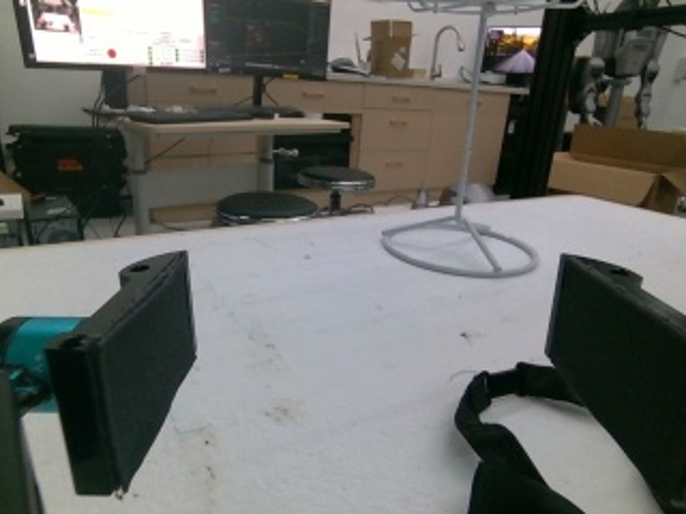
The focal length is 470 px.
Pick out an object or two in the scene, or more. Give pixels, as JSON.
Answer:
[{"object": "bow tie", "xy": [502, 450]}]

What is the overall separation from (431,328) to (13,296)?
0.855 ft

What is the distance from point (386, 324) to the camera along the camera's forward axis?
0.934ft

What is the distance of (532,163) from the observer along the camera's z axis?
1.536 metres

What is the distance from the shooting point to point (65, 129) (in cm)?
212.5

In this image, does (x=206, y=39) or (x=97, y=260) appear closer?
(x=97, y=260)

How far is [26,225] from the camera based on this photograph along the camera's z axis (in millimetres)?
1245

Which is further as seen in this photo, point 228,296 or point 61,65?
point 61,65

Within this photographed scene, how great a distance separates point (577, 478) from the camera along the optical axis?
179 millimetres

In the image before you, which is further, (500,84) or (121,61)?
(500,84)

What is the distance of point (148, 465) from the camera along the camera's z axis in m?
0.168

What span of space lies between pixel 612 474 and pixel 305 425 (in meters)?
0.121

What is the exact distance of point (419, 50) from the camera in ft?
10.741

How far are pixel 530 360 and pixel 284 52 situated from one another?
6.146ft

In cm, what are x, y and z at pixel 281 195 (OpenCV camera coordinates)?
(-20.1, -19.9, 151.7)

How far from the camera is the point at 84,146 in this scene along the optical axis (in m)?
2.147

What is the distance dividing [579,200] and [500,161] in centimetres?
306.2

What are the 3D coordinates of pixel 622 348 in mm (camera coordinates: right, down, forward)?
(48, 16, 81)
